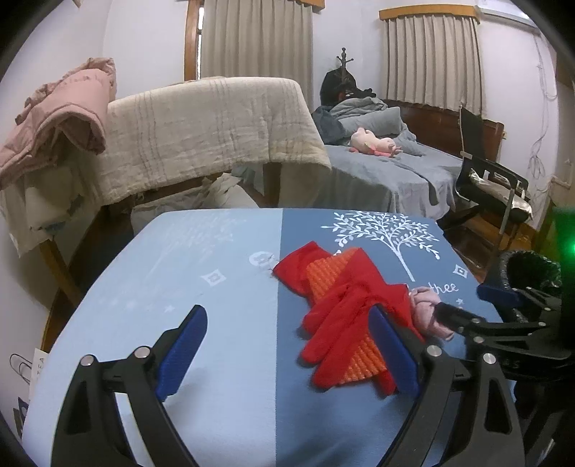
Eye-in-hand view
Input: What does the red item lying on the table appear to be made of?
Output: The red item appears to be made of fabric.
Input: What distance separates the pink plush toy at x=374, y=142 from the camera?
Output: around 108.8 cm
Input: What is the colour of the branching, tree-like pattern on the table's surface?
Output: White
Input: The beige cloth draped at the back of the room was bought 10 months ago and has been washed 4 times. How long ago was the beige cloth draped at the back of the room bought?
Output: 10 months ago
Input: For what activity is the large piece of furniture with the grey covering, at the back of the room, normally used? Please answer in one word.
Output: Sleeping
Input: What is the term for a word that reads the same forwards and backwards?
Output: Such a word is called a palindrome.
